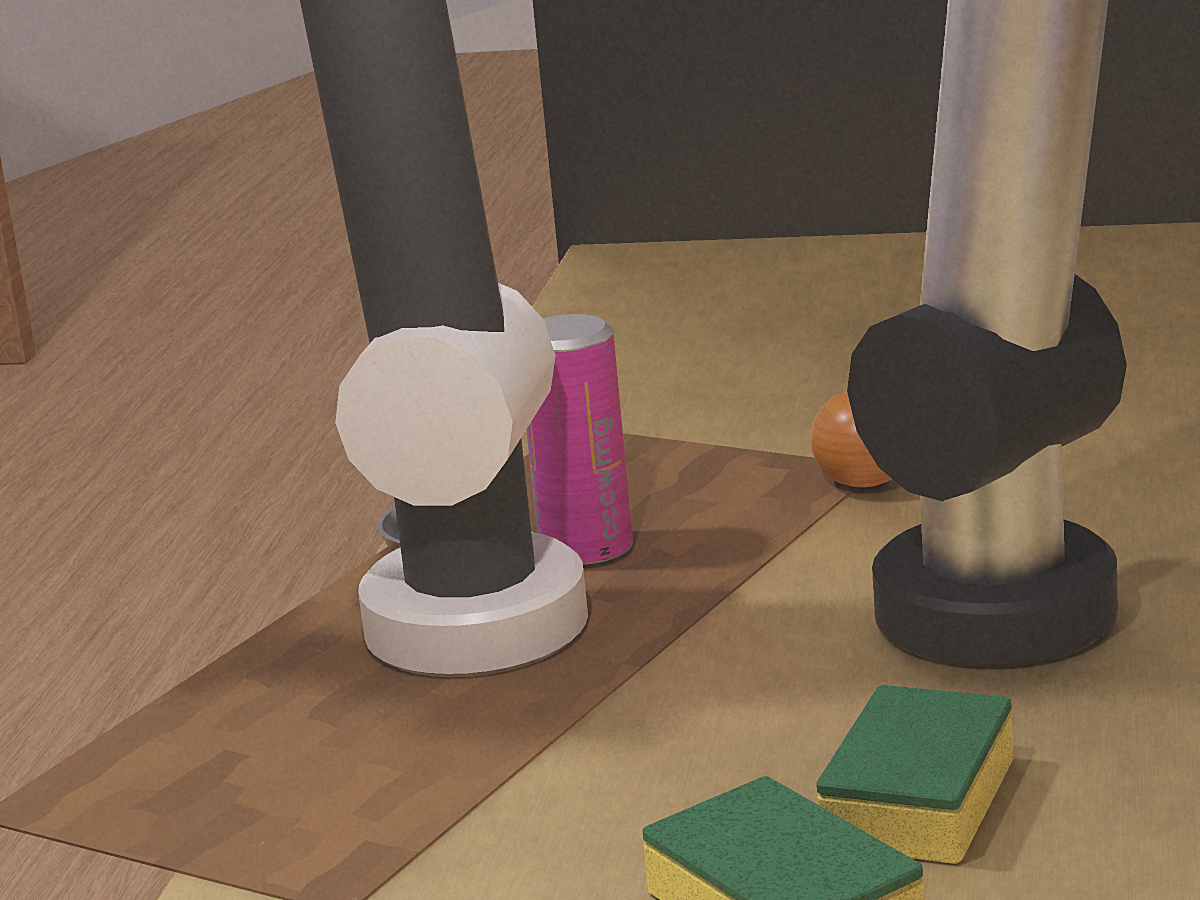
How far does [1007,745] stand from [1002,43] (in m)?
0.32

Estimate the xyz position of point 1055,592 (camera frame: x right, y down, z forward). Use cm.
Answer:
(22.4, 7.0, 124.2)

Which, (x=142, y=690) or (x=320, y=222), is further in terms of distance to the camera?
(x=320, y=222)

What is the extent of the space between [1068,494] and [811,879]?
1.602 ft

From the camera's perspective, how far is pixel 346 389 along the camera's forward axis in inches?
49.22

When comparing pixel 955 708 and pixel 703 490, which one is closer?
pixel 955 708

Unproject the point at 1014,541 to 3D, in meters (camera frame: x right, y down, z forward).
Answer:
(0.205, 0.045, 1.249)

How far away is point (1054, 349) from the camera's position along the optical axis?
4.001ft

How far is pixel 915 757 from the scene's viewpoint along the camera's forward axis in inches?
43.43

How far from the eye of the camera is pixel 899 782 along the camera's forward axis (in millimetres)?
1084

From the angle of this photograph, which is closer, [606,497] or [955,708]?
[955,708]

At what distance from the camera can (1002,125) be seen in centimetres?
115.8

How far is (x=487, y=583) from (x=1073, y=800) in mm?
332

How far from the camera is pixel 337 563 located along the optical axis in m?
3.10

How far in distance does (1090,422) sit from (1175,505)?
0.18m

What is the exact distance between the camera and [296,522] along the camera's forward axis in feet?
10.61

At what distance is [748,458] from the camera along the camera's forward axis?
5.048ft
